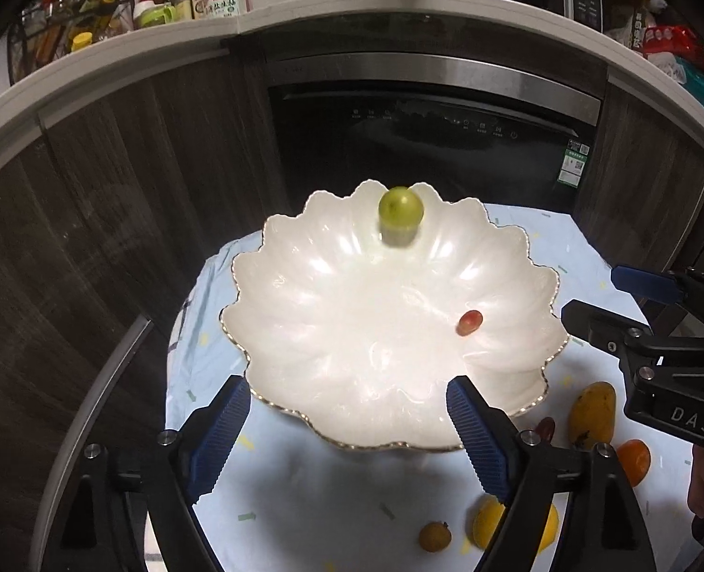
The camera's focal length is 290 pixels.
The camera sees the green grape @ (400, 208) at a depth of 0.286 m.
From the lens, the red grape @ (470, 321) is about 0.244 m away.
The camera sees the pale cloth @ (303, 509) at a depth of 0.159 m.
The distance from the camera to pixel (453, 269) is 0.301 m.
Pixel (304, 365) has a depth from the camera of 0.226 m.
